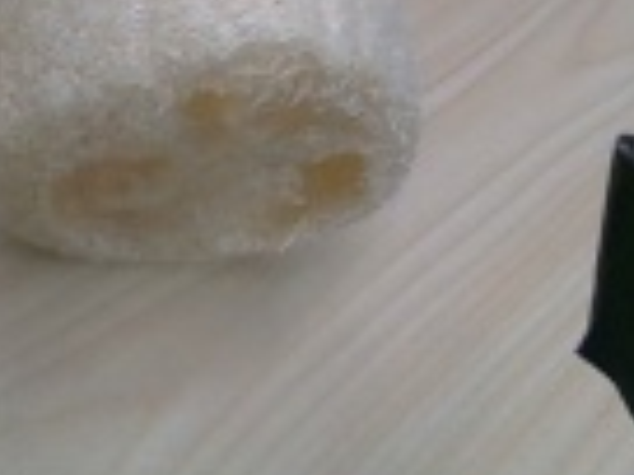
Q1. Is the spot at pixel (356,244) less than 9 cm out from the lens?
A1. No

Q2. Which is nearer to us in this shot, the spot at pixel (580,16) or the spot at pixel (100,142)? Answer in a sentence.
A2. The spot at pixel (100,142) is closer to the camera.

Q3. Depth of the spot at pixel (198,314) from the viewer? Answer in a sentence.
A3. It's 17.8 cm away.

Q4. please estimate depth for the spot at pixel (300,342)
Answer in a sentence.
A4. That's 18.7 cm.

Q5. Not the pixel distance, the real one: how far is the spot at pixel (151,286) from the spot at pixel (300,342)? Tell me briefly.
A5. Just about 3.0 cm.

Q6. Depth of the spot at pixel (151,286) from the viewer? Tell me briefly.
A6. 17.6 cm.

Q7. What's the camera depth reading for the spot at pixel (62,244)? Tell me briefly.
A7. Around 15.8 cm.

